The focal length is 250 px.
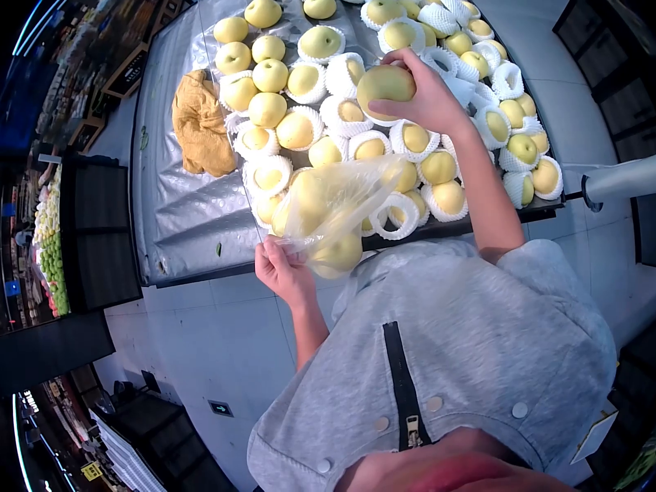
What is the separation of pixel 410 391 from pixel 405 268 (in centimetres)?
23.8

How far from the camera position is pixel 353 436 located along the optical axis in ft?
0.59

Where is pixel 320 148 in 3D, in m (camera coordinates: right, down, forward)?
(-0.017, -0.212, 0.524)

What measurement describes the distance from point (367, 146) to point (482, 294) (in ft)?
1.28

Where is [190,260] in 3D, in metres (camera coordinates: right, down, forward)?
(-0.491, 0.049, 0.802)

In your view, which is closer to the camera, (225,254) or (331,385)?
(331,385)

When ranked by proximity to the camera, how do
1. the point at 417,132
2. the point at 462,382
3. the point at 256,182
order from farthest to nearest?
the point at 256,182, the point at 417,132, the point at 462,382

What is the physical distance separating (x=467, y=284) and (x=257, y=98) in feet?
1.68

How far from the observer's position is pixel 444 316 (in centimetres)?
25.3

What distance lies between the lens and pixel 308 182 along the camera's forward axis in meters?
0.46

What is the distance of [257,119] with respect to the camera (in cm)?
47.6

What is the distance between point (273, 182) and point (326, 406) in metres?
0.47

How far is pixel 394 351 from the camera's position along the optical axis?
0.24 metres

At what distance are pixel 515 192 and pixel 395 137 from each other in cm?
31.1

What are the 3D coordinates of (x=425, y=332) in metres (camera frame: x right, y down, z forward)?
(0.107, 0.094, 0.252)

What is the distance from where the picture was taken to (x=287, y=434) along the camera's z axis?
21.1 centimetres

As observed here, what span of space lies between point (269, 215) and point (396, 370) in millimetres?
468

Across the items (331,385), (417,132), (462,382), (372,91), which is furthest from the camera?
(417,132)

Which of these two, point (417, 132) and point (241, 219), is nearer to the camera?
point (417, 132)

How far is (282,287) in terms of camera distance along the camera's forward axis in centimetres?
34.4

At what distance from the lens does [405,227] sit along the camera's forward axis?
489mm

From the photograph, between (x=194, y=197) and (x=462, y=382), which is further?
(x=194, y=197)

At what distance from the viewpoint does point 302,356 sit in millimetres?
413
